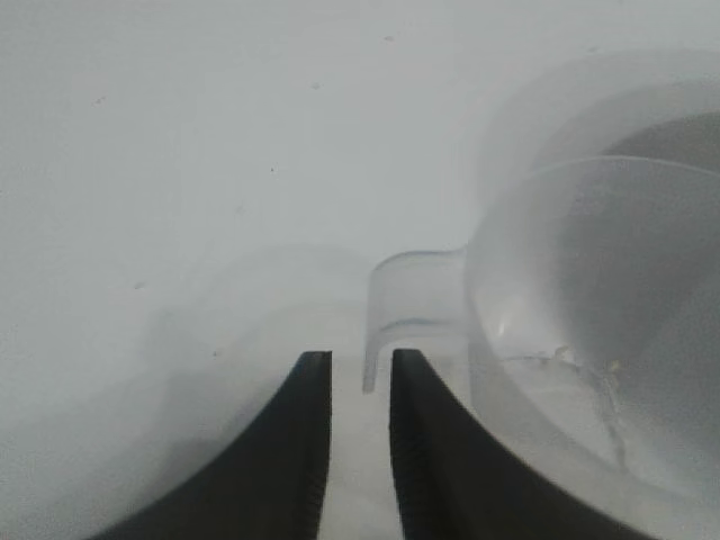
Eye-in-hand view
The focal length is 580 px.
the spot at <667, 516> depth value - 16.6cm
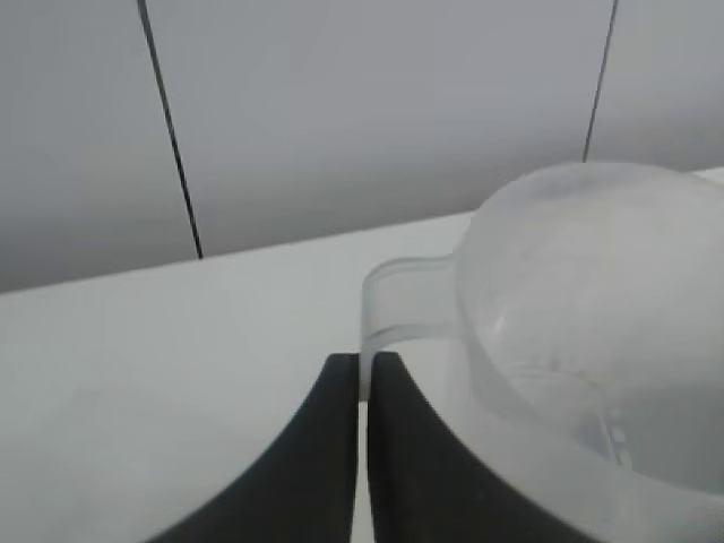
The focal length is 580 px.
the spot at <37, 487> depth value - 27.8cm
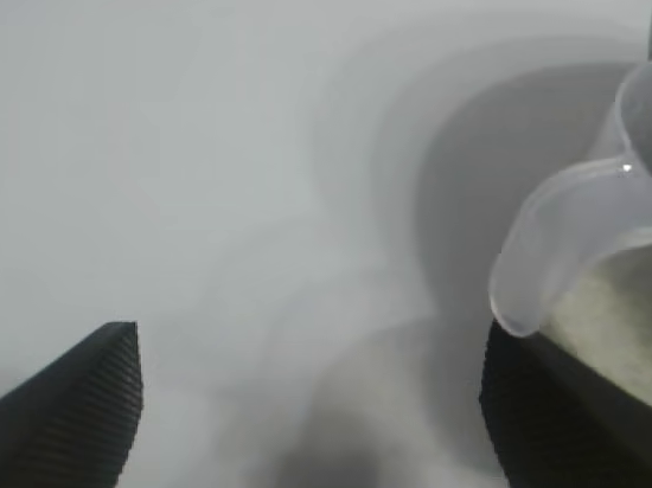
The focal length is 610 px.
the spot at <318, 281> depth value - 19.9cm
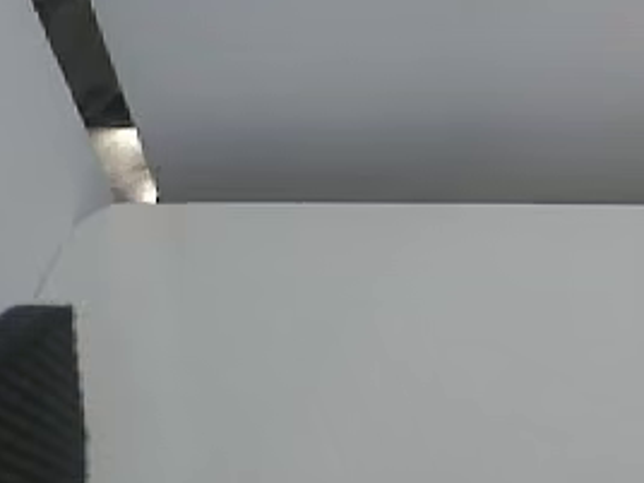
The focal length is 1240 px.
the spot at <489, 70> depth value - 75.2cm
